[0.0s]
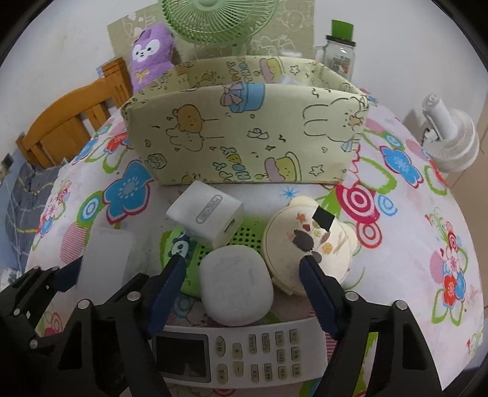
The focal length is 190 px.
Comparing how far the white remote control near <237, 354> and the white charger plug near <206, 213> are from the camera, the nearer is the white remote control.
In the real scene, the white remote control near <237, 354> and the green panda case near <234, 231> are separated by 3.6 in, point to point.
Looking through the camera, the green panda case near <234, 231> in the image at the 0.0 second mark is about 5.8 in away.
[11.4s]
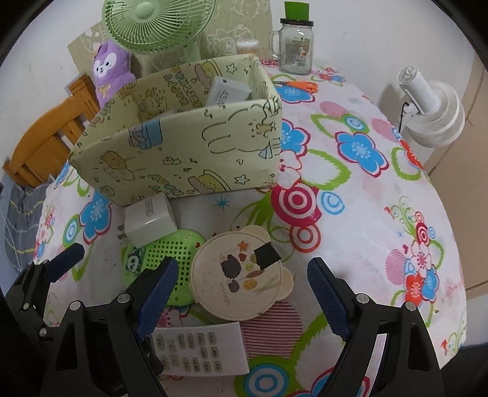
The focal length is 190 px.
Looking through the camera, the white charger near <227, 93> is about 7.5 in away.
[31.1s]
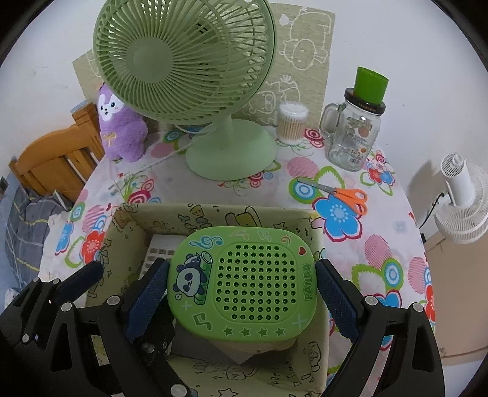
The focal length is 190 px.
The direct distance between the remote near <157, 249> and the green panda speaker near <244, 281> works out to 4.5 in.
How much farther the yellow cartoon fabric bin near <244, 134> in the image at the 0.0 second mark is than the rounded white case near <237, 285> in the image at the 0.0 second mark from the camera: 0.9 in.
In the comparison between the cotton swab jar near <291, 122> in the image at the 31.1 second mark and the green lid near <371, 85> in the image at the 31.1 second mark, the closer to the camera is the green lid.
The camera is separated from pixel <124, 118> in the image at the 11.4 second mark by 7.7 in.
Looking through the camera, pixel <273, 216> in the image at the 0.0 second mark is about 5.6 in away.
